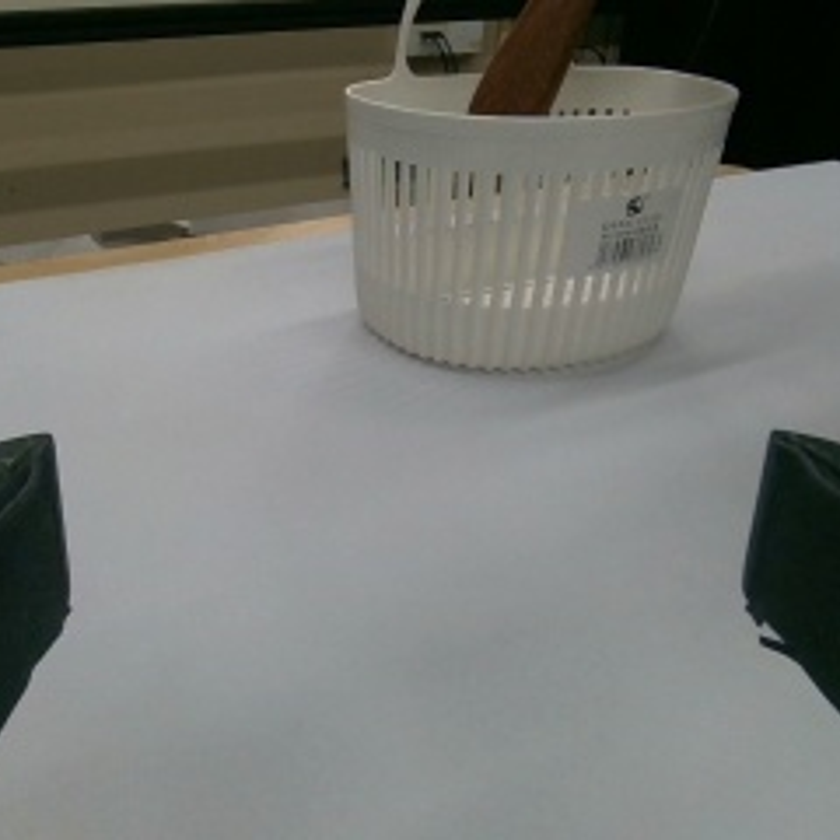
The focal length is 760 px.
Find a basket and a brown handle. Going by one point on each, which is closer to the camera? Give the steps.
Basket: pixel (533, 218), depth ≈ 27.5 cm
Brown handle: pixel (526, 54), depth ≈ 31.3 cm
Compare the depths: 27.5 < 31.3
Closer to the camera: basket
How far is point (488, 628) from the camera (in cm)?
19.7
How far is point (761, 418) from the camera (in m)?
0.28
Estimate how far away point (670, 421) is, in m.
0.28
